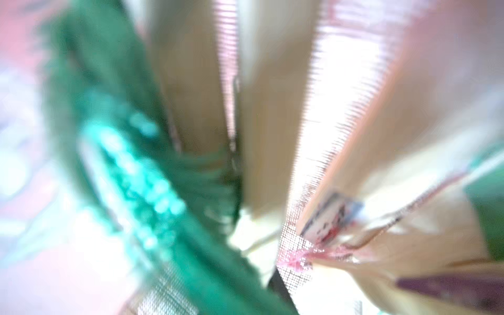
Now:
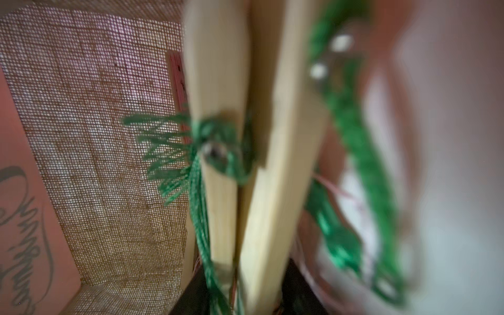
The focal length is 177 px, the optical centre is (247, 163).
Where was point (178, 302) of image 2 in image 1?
moved
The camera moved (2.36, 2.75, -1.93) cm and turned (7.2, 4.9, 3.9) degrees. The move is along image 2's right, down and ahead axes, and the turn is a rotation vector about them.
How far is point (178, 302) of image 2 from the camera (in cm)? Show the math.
In image 1: it moved, so can't triangulate
Depth by eye ≈ 6.5 cm
